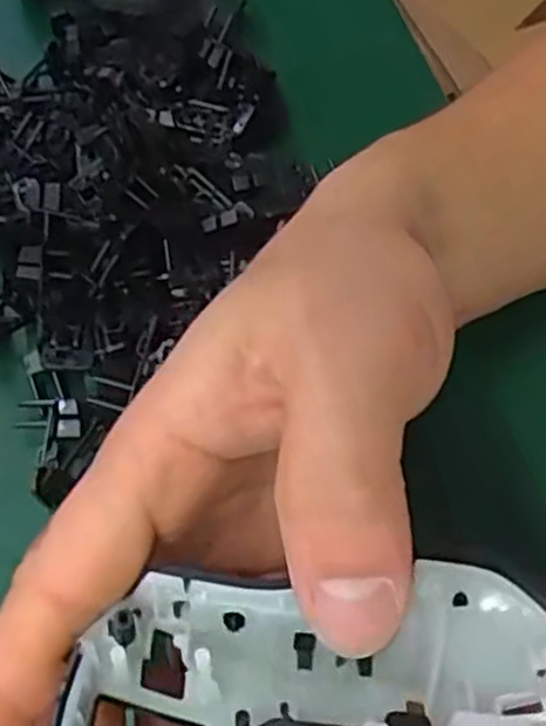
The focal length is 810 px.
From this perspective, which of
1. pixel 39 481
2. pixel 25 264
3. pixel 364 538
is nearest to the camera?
pixel 364 538

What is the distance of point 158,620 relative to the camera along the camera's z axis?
0.181 metres

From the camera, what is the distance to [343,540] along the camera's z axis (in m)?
0.157

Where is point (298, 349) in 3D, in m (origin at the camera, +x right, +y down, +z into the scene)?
(0.005, -0.003, 0.175)

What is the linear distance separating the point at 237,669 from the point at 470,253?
0.494 ft

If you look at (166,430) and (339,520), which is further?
(166,430)

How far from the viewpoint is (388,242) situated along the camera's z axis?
0.204 m

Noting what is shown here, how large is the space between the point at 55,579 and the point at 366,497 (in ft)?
0.225

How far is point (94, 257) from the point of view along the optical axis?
329 mm

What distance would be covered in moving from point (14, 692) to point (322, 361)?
0.094m

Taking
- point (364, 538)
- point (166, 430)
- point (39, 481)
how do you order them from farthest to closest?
point (39, 481) > point (166, 430) > point (364, 538)

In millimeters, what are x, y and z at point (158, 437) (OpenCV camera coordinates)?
(-25, 16, 177)

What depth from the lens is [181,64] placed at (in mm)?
376

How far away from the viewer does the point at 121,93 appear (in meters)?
0.358

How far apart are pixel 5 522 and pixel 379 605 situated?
0.588 feet

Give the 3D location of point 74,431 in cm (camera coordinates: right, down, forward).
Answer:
(-7.5, 2.6, 30.2)

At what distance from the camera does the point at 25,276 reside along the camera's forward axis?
321 mm

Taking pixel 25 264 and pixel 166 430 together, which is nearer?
pixel 166 430

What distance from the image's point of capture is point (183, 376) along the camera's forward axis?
183 mm

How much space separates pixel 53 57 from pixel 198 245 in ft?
0.405

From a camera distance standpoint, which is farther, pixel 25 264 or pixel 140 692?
pixel 25 264

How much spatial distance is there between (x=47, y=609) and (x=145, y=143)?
222 millimetres

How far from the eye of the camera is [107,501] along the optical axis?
0.173 m
